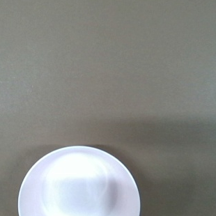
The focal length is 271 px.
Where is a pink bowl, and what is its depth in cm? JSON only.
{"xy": [78, 205], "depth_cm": 30.5}
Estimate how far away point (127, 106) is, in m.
0.298
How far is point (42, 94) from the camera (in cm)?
29.8
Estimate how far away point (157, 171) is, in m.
0.302
